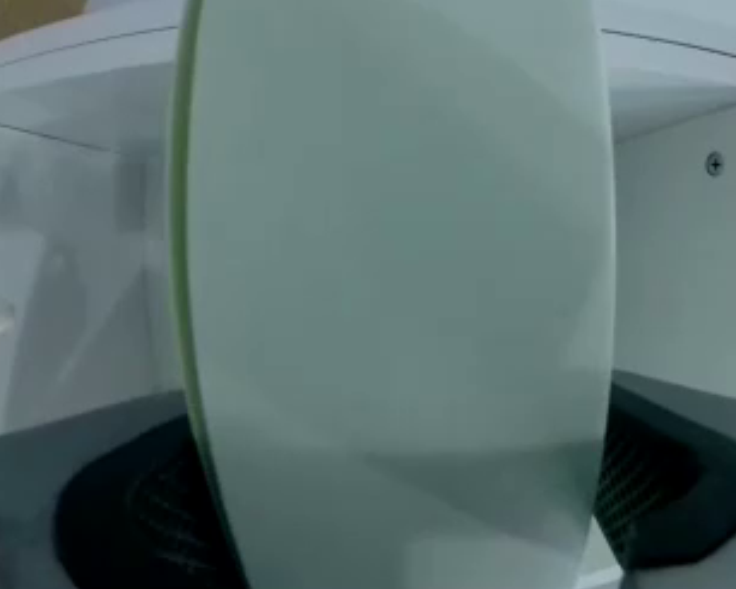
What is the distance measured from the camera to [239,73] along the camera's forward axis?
55 mm

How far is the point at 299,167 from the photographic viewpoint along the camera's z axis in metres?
0.059

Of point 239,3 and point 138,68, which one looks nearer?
point 239,3

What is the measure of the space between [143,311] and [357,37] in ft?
1.291

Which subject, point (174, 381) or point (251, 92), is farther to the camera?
point (174, 381)

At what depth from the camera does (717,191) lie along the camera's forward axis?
0.149 m

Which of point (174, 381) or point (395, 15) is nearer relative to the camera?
point (395, 15)

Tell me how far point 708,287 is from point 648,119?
11.5 centimetres

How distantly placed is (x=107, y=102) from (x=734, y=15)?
27.79 inches

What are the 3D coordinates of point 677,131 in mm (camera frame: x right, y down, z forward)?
(203, -98, 170)

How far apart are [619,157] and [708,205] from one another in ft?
0.340

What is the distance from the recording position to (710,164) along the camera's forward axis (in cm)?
15.0

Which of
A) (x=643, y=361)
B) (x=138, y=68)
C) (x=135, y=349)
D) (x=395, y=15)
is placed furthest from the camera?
(x=135, y=349)

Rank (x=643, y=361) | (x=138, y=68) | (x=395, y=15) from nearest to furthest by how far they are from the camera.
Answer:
(x=395, y=15)
(x=138, y=68)
(x=643, y=361)

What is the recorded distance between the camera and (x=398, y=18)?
51 millimetres

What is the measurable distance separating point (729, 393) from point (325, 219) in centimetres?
25.2

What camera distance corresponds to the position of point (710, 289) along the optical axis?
169 mm

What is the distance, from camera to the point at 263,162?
2.32 inches

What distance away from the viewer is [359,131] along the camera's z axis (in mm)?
56

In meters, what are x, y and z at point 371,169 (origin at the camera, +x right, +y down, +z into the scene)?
(0.000, -0.021, 0.058)

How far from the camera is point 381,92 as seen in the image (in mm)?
54

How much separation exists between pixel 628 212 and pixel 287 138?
29.6cm

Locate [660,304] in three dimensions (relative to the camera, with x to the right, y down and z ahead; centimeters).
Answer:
(21.1, 1.8, 22.0)
